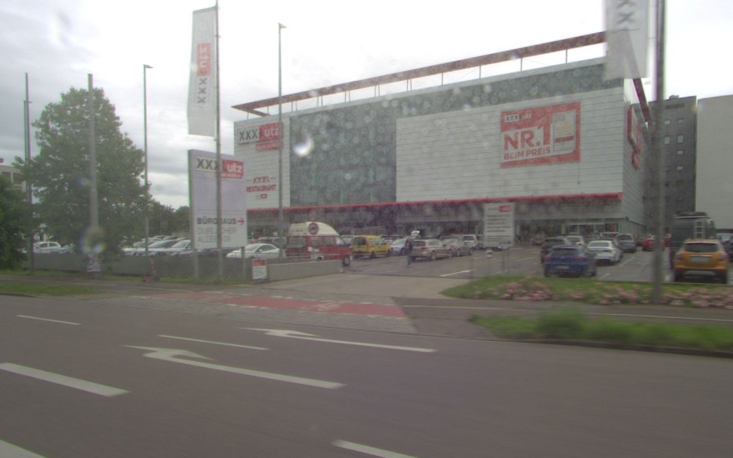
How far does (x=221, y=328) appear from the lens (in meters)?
10.5

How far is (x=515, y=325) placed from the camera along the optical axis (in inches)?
367

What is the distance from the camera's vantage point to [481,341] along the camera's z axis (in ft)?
29.0

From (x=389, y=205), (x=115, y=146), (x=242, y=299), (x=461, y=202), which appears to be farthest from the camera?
(x=389, y=205)

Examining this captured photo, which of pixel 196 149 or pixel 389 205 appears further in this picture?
pixel 389 205

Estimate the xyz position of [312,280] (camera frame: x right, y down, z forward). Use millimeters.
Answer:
(-2345, 2184, 21513)

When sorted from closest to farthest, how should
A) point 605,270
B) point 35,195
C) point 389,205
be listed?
point 605,270 → point 35,195 → point 389,205

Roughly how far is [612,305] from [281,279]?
45.6 feet

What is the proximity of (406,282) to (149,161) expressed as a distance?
17.5m

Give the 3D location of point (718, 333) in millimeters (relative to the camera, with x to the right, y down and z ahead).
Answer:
(5935, 1689, 7901)

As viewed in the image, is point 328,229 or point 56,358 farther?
point 328,229

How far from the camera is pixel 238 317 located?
1275 centimetres

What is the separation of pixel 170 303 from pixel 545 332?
11.5 meters

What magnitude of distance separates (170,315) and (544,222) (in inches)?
2606

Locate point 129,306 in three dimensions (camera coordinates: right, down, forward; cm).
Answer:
(-710, 226, 1493)

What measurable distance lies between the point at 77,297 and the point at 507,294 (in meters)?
14.4

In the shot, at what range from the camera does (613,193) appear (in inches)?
2570

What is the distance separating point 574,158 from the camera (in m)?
68.2

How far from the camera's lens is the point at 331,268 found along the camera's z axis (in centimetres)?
2481

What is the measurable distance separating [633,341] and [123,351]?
26.9 feet

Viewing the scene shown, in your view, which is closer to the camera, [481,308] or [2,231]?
[481,308]

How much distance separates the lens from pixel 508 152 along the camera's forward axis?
73482mm

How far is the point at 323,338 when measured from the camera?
9.45 m
